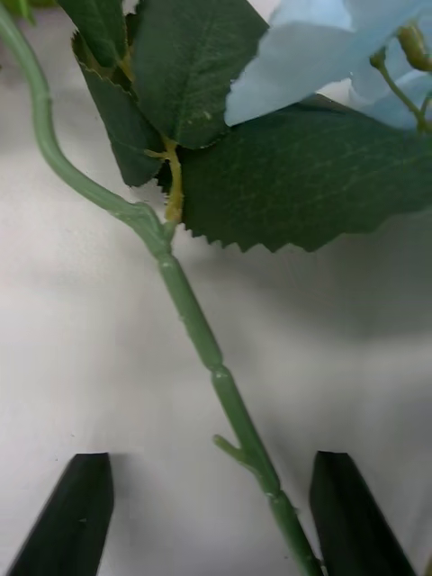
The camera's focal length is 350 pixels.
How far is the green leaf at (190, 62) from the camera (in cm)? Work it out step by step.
Actual size: about 2.6 cm
Edge pixels: (135, 41), (231, 79)
Size in the image = sqrt((231 - 135)^2 + (79 - 41)^2) = 103 px
Distance = focal length * actual size / size in the image = 350 * 2.6 / 103 = 8.8 cm
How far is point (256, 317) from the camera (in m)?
0.112
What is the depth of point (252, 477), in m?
0.107
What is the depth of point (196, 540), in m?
0.106
